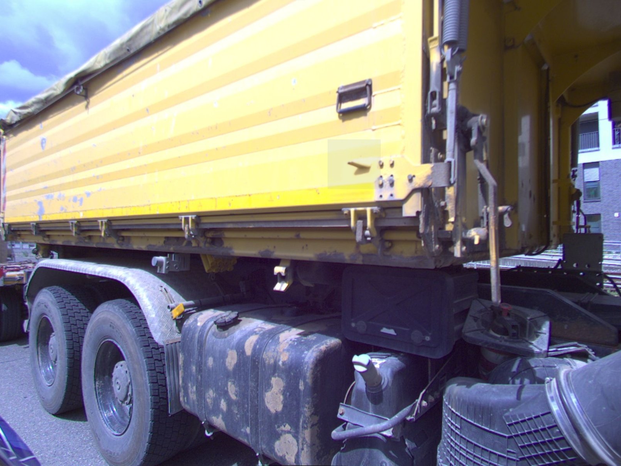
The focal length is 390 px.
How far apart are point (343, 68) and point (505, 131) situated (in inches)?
21.9

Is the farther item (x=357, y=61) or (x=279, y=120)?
(x=279, y=120)

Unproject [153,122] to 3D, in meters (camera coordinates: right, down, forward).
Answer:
(-0.70, -0.47, 1.69)

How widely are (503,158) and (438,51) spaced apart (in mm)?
438

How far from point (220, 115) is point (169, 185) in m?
0.52

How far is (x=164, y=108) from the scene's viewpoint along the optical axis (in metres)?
1.61

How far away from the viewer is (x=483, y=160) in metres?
1.31

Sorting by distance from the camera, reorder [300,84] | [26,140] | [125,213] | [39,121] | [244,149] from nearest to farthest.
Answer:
1. [300,84]
2. [244,149]
3. [125,213]
4. [39,121]
5. [26,140]

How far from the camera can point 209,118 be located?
75.6 inches

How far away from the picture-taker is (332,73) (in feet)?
4.25

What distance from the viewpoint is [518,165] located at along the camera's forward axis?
1194mm

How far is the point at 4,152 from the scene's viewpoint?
12.9ft

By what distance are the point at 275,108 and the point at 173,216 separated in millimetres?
1237

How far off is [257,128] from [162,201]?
732mm

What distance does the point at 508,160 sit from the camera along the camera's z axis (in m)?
1.18

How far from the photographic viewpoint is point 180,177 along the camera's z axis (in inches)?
81.3

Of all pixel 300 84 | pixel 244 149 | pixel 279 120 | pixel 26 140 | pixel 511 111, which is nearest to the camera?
pixel 511 111

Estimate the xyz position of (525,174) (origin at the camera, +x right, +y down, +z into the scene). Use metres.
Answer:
(0.66, -0.17, 1.20)

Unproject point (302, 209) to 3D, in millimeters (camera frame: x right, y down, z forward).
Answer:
(-33, -86, 1459)

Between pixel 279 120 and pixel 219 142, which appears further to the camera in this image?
pixel 219 142

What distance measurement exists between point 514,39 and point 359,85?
1.59 ft

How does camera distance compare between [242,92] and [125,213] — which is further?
[125,213]

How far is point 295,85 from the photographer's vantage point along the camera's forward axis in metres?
1.41
